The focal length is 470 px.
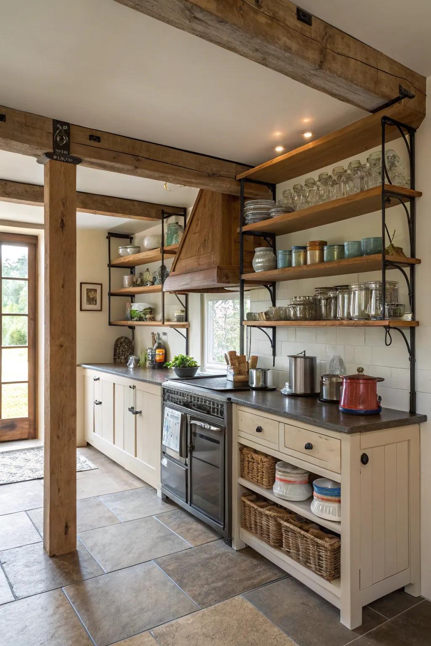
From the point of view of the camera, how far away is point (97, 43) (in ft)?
6.75

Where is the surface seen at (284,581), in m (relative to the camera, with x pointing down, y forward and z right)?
(1.42, 2.56, 0.38)

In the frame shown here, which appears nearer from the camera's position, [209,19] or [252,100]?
[209,19]

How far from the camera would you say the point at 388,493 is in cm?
231

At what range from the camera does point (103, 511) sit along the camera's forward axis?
3.55m

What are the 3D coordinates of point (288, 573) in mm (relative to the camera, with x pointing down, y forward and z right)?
(1406, 2619, 410)

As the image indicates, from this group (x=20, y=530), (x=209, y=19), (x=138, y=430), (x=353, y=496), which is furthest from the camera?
(x=138, y=430)

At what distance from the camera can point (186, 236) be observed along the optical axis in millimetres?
4055

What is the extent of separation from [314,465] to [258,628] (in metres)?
0.79

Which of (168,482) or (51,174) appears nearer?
(51,174)

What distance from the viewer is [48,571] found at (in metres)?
2.68

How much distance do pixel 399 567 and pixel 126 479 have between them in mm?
2620

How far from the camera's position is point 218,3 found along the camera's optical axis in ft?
5.24

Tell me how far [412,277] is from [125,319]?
4186mm

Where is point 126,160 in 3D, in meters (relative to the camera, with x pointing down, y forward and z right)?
(-1.06, 3.05, -0.58)

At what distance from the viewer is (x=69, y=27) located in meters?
1.95

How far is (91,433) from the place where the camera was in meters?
5.36

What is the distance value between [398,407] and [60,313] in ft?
6.73

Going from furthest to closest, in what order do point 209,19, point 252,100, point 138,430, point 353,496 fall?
point 138,430 > point 252,100 > point 353,496 > point 209,19

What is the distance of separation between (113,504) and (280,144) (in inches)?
117

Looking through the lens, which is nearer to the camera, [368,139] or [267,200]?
[368,139]

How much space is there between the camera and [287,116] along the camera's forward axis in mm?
2754

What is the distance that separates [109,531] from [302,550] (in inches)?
55.6
